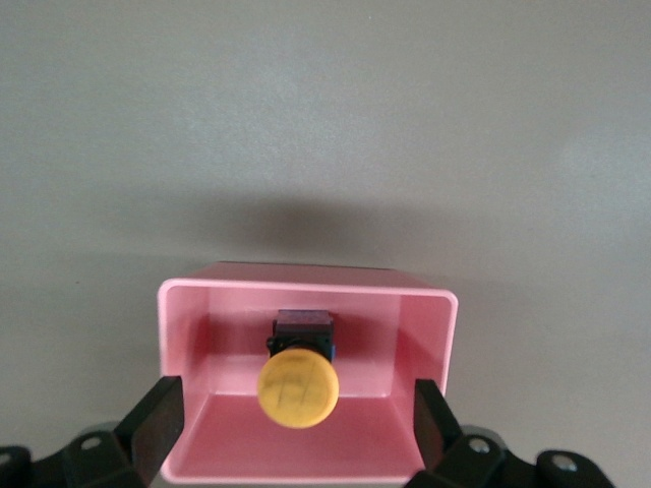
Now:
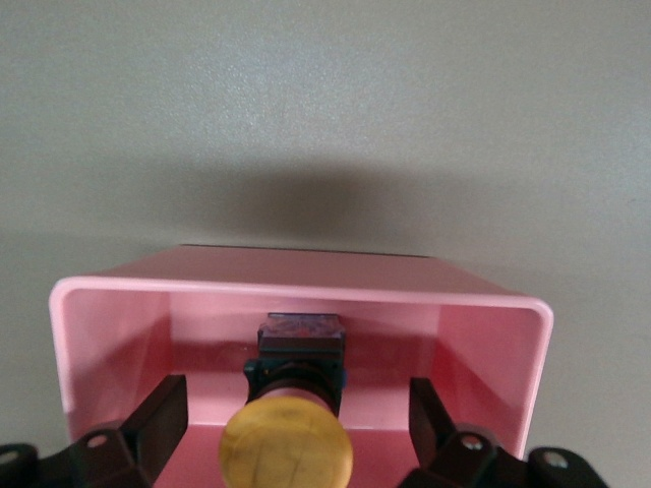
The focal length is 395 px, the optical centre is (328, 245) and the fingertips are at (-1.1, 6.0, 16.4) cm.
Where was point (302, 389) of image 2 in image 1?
[306, 349]
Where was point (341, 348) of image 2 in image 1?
[330, 329]
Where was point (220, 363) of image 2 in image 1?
[245, 346]
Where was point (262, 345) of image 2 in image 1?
[277, 328]
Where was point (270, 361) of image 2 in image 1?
[283, 337]
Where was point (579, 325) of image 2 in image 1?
[499, 318]
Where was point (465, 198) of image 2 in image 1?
[415, 226]
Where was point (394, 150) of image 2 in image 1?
[365, 188]
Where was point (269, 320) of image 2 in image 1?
[280, 314]
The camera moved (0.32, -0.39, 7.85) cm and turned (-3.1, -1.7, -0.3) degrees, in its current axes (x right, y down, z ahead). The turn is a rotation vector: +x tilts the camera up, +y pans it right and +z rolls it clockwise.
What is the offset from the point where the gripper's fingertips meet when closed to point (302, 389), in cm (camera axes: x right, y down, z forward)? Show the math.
In image 1: (306, 349)
Lens distortion: small
Corrected for the turn = (306, 349) rotated by (3.1, 1.7, 0.3) degrees = (317, 326)
Parallax in y = 326 - 389 = -63 px
Pixels from centre = 326 - 245 = 81 px
Depth = (focal length * move down - pixels from centre * move ahead) / parallax = (395 * (-0.39) - 81 * 7.85) / (-63) = (-154.05 - 635.85) / (-63) = -789.9 / (-63) = 12.5 cm
Right of the camera = (x - centre x) * depth / focal length = (302 - 328) * 12.5 / 395 = -0.8 cm
Down from the camera = (y - centre y) * depth / focal length = (389 - 245) * 12.5 / 395 = 4.6 cm
From the fingertips = (right, down, depth) - fingertips = (-0.8, 4.6, 12.5) - (-1.1, 6.0, 16.4) = (0.3, -1.4, -3.9) cm
Would the fingertips close on that exact spot? no
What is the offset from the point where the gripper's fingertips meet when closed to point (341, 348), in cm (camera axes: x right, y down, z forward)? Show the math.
In image 1: (330, 329)
Lens distortion: small
Corrected for the turn = (330, 329) rotated by (3.1, 1.7, 0.3) degrees = (341, 307)
Parallax in y = 307 - 348 = -41 px
Pixels from centre = 307 - 245 = 62 px
Depth = (focal length * move down - pixels from centre * move ahead) / parallax = (395 * (-0.39) - 62 * 7.85) / (-41) = (-154.05 - 486.7) / (-41) = -640.75 / (-41) = 15.6 cm
Right of the camera = (x - centre x) * depth / focal length = (341 - 328) * 15.6 / 395 = 0.5 cm
Down from the camera = (y - centre y) * depth / focal length = (348 - 245) * 15.6 / 395 = 4.1 cm
From the fingertips = (right, down, depth) - fingertips = (0.5, 4.1, 15.6) - (-1.1, 6.0, 16.4) = (1.6, -1.9, -0.8) cm
Would the fingertips close on that exact spot? no
